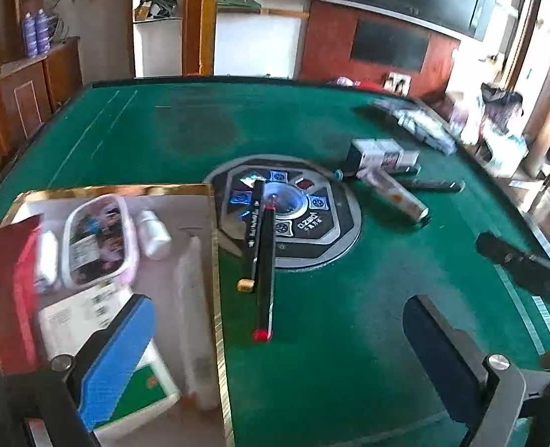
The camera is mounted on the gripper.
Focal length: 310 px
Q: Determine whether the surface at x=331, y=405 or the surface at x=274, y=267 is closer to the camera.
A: the surface at x=331, y=405
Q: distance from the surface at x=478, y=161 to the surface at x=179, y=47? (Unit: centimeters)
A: about 143.3 centimeters
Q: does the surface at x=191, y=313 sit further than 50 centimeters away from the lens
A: no
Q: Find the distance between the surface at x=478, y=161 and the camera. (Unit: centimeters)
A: about 49.4 centimeters
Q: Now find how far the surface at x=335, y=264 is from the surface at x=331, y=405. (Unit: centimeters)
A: about 14.0 centimeters
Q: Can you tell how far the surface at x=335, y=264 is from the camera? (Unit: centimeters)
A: about 29.8 centimeters
